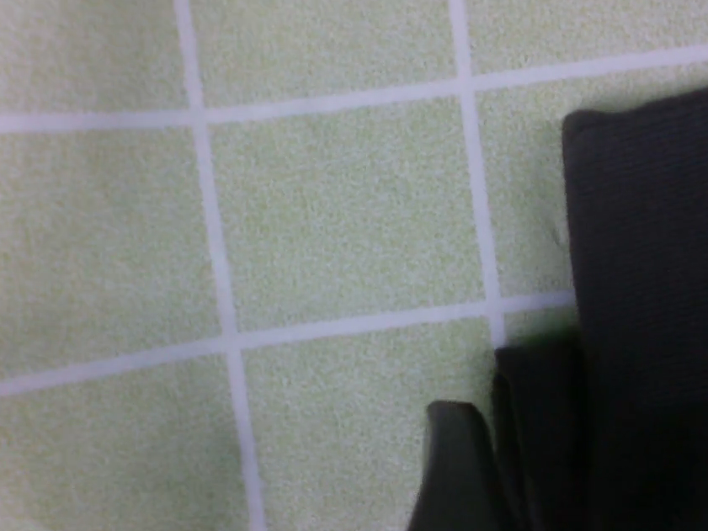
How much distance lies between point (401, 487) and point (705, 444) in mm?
50

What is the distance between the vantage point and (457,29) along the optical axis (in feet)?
0.414

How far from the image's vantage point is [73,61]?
0.372 ft

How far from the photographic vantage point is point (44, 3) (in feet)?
0.365

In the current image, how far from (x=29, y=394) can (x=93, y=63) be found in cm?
5.2

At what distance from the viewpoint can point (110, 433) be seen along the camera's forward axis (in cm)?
12.0

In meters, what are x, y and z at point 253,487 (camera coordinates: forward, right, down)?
(0.127, -0.017, 0.037)

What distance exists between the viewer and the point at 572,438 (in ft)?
0.417

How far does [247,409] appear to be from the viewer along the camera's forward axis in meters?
0.126

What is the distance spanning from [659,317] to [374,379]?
4.8cm

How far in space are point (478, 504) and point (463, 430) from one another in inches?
0.59

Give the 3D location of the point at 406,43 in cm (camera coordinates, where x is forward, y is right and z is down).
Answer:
(12.6, 0.9, -3.7)

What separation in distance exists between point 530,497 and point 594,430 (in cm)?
1.5

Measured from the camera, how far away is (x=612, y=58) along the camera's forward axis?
0.421 ft

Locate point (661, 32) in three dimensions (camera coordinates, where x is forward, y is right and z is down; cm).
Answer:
(12.9, 5.1, -3.9)

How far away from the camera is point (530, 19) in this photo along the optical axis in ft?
0.417

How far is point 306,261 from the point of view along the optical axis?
12.6 centimetres
